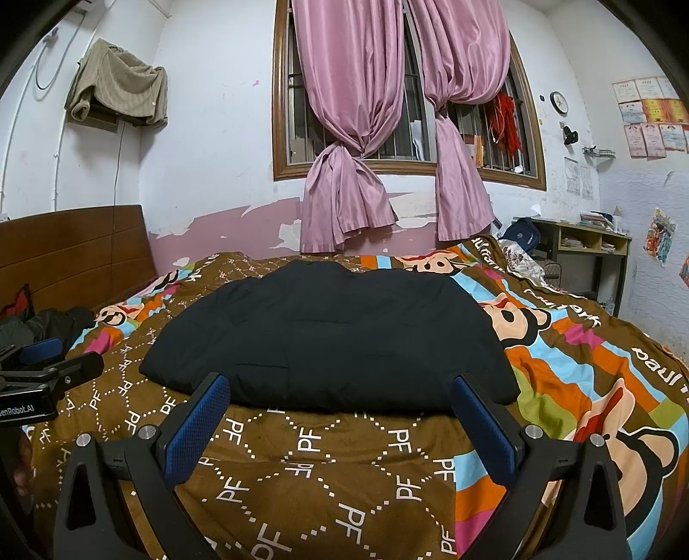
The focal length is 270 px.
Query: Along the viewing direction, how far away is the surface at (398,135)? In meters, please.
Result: 1.30 m
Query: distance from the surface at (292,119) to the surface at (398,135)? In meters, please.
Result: 0.62 m
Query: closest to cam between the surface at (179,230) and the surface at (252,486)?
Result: the surface at (252,486)
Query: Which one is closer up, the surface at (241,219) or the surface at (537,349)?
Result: the surface at (537,349)
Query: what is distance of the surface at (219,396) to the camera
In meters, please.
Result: 0.10 m
